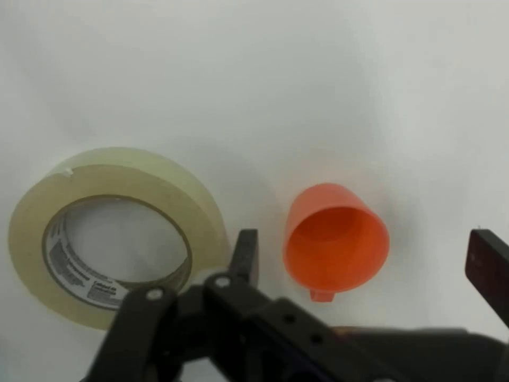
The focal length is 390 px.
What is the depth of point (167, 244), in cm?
25.0
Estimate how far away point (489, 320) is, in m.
0.308
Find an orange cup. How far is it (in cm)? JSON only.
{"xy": [337, 239], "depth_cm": 25.7}
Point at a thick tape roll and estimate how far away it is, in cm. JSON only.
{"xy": [132, 174], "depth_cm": 20.2}
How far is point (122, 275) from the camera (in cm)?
25.7
